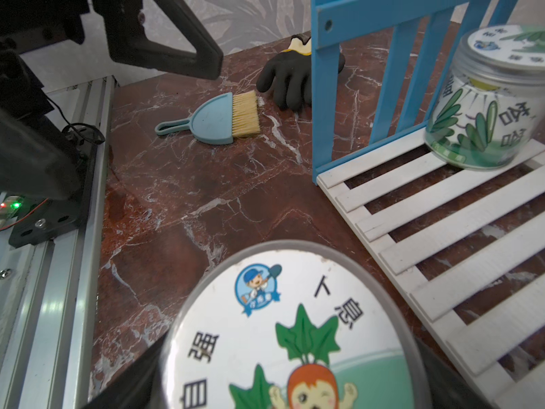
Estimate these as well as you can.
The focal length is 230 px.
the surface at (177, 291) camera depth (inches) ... 8.0
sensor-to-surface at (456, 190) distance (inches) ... 7.8
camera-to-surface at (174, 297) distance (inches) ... 7.8
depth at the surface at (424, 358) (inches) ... 2.8
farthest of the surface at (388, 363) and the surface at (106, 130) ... surface at (106, 130)
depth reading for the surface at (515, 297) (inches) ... 5.6
